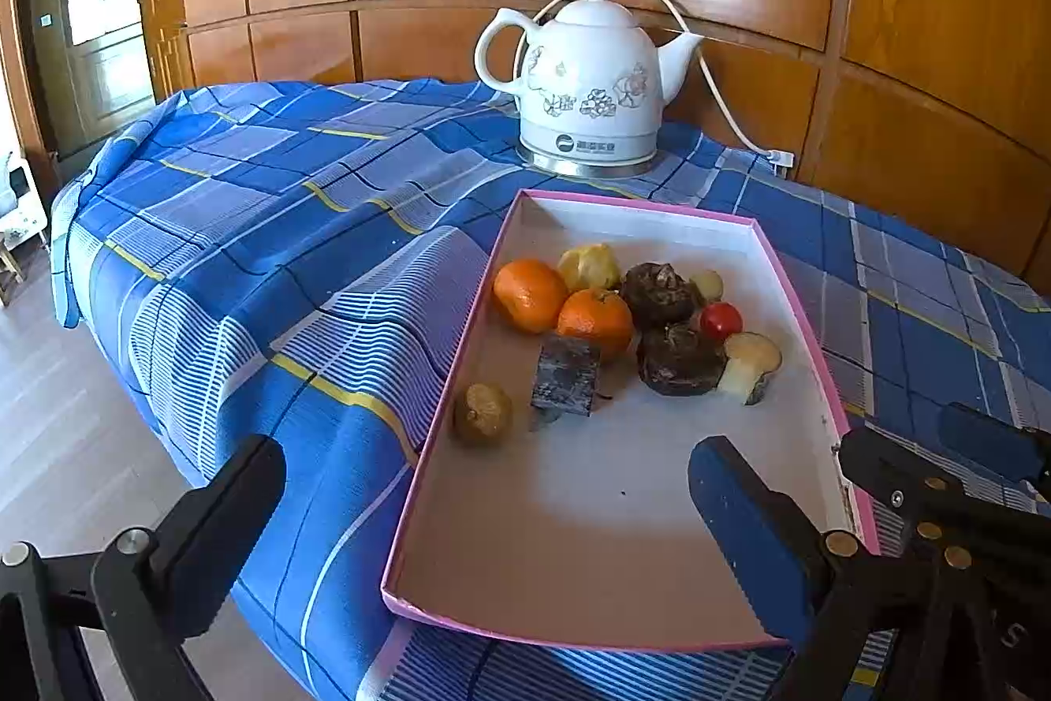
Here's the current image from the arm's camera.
- If someone wrongly assumed the orange at column 531, row 291 and the white ceramic kettle were equally far from the camera, would they underestimate or overestimate how big the white ceramic kettle is compared with the orange at column 531, row 291?
= underestimate
- If the robot collected items in top-down order as shown in the photo, which of the white ceramic kettle or the dark wrinkled fruit at column 680, row 363 would be collected later?
= the dark wrinkled fruit
